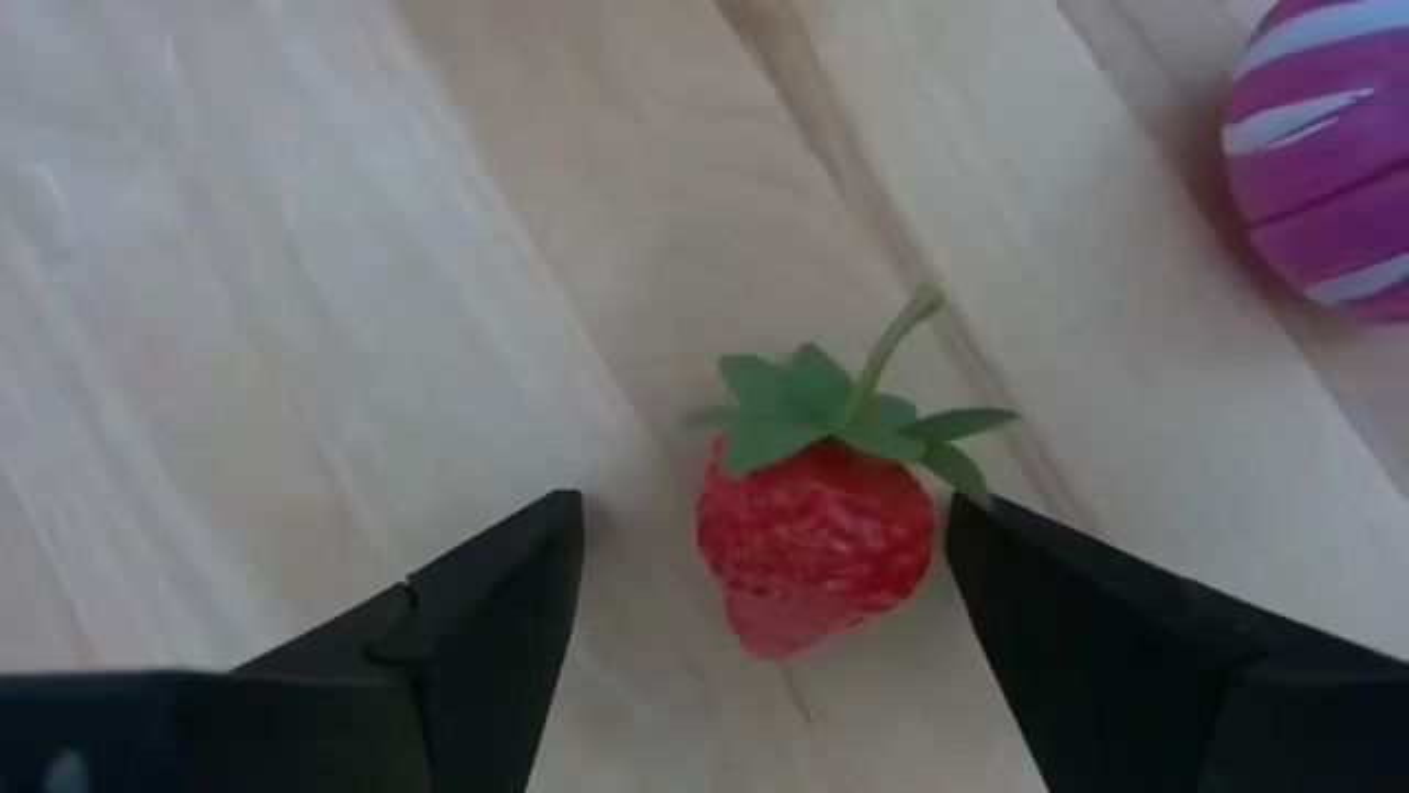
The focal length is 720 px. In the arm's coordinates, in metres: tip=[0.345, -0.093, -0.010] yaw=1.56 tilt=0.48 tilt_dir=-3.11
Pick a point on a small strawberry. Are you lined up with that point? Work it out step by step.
Small strawberry: at (806, 534)
Where the gripper would land: (776, 527)
Gap right in the picture ≈ 0.002 m
Gap up in the picture ≈ 0.000 m
Picture right, in the arm's axes = (cos(yaw), sin(yaw)) = (cos(1.56), sin(1.56)) = (0.011, 1.000)
Picture up, in the arm's axes = (-sin(yaw), cos(yaw)) = (-1.000, 0.011)
Move = gap right · picture right + gap up · picture up = 0.002 · (0.011, 1.000) + 0.000 · (-1.000, 0.011) = (0.000, 0.002) m
New position = tip + move = (0.345, -0.093) + (0.000, 0.002) = (0.345, -0.091) m
Length of the move = √(0.000² + 0.002²) = 0.002 m
Lined up (within 0.02 m)? 0.002 < 0.02, so yes
